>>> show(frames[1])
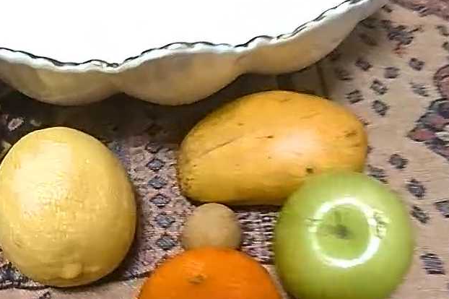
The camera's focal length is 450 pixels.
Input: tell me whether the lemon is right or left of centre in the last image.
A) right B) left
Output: B
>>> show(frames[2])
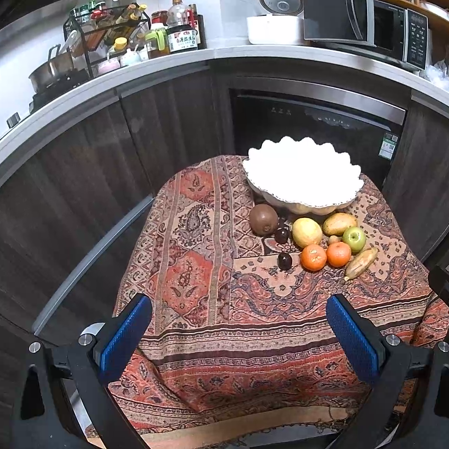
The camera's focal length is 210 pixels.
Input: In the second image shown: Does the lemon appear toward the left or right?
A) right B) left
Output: A
